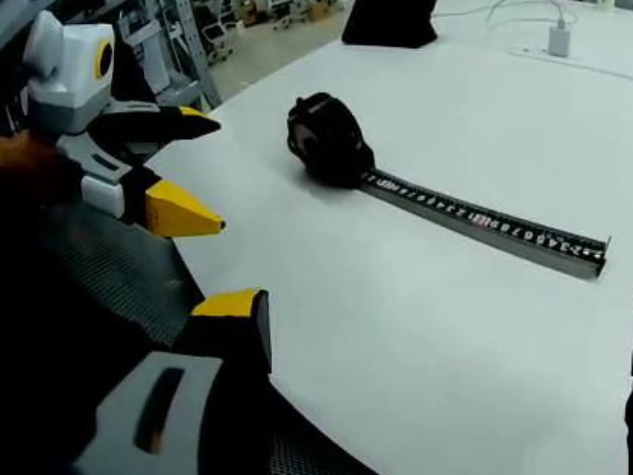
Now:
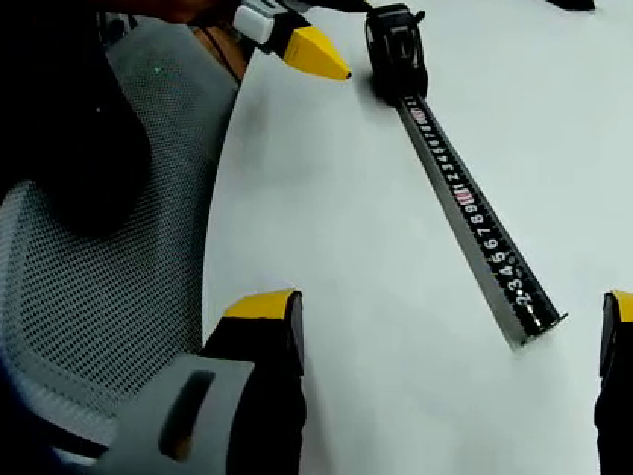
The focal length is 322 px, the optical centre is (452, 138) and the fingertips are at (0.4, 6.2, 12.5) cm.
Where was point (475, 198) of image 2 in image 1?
[490, 215]
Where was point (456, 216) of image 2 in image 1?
[489, 236]
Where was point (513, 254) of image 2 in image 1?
[547, 231]
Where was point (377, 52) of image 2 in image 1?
[319, 145]
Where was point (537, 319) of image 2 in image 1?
[596, 254]
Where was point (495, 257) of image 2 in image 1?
[538, 240]
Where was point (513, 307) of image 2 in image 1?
[577, 257]
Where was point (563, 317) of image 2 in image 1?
[607, 242]
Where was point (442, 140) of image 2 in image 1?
[425, 192]
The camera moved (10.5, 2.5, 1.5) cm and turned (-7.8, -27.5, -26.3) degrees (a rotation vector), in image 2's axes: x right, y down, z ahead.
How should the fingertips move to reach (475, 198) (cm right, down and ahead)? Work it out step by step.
In image 1: (490, 215)
Lens distortion: small
Corrected for the turn = (490, 215) rotated by (7.8, 27.5, 26.3) degrees = (624, 228)
Disparity in x = 624 - 475 = 149 px
Pixels from centre = 624 - 452 = 172 px
Depth = (focal length * move right - pixels from centre * move ahead) / disparity = (322 * 10.5 - 172 * 1.5) / 149 = (3381 - 258) / 149 = 3123 / 149 = 21.0 cm
Right of the camera = (x - centre x) * depth / focal length = (475 - 452) * 21.0 / 322 = 1.5 cm
Down from the camera = (y - centre y) * depth / focal length = (198 - 138) * 21.0 / 322 = 3.9 cm
Offset = (right, down, depth) - fingertips = (1.5, 3.9, 21.0) - (0.4, 6.2, 12.5) = (1.1, -2.3, 8.5) cm
Between the fingers? no
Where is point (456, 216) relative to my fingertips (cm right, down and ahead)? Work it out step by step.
In image 1: (489, 236)
Lens distortion: small
Corrected for the turn = (489, 236) rotated by (7.8, 27.5, 26.3) degrees = (611, 246)
Disparity in x = 611 - 456 = 155 px
Pixels from centre = 611 - 452 = 159 px
Depth = (focal length * move right - pixels from centre * move ahead) / disparity = (322 * 10.5 - 159 * 1.5) / 155 = (3381 - 238.5) / 155 = 3142.5 / 155 = 20.3 cm
Right of the camera = (x - centre x) * depth / focal length = (456 - 452) * 20.3 / 322 = 0.3 cm
Down from the camera = (y - centre y) * depth / focal length = (216 - 138) * 20.3 / 322 = 4.9 cm
Offset = (right, down, depth) - fingertips = (0.3, 4.9, 20.3) - (0.4, 6.2, 12.5) = (-0.1, -1.3, 7.8) cm
Between the fingers? no
